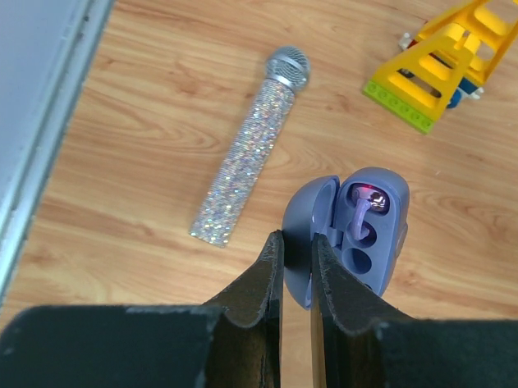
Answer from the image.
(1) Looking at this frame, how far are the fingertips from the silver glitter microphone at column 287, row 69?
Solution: ~27.8 cm
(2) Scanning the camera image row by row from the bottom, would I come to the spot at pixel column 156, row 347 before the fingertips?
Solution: yes
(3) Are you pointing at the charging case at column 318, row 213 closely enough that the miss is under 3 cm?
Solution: yes
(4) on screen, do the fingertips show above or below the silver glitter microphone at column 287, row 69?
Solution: below
